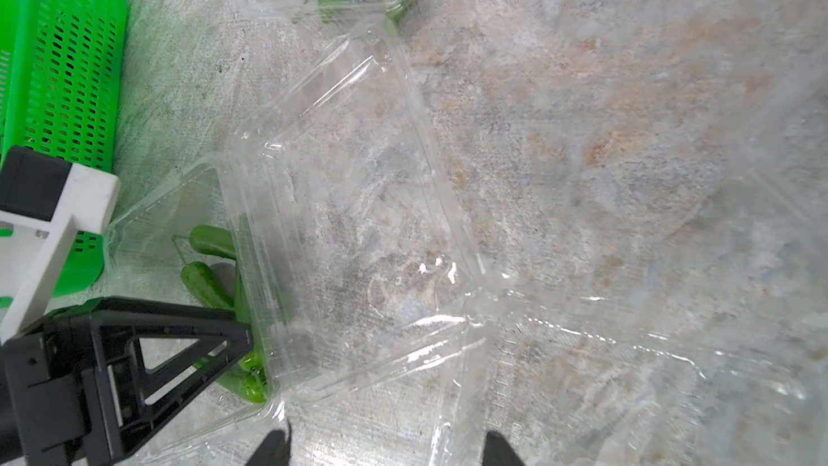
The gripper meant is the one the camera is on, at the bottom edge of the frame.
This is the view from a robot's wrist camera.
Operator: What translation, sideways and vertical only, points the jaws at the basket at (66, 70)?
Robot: Left 29.4cm / up 5.8cm.
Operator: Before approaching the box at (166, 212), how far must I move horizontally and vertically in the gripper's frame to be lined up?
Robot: Left 21.2cm / down 5.3cm.
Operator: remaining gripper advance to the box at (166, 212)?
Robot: Approx. 26.1cm.
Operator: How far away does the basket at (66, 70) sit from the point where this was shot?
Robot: Approx. 34.0cm.
